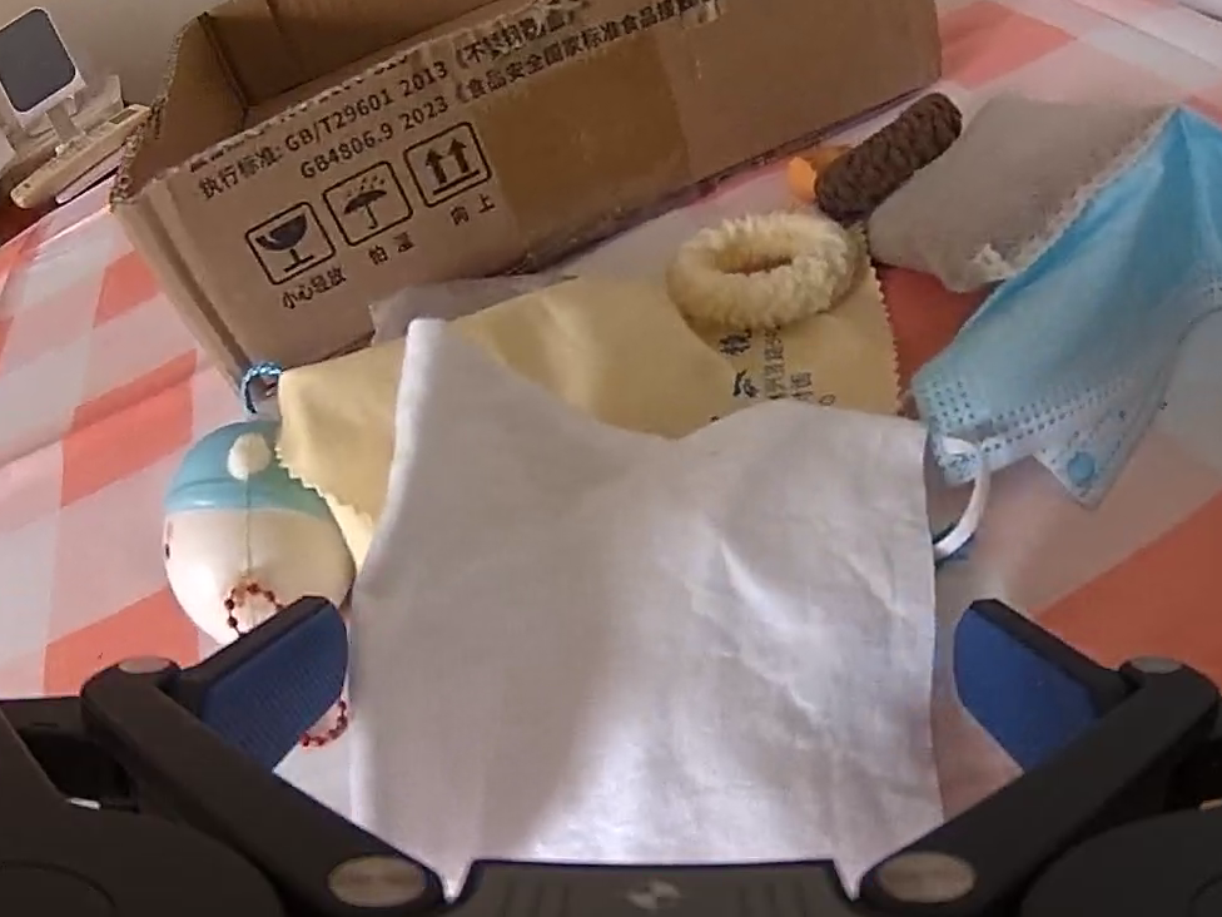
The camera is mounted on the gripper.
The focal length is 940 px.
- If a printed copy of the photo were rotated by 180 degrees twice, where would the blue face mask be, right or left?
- right
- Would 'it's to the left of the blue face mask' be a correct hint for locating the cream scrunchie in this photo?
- yes
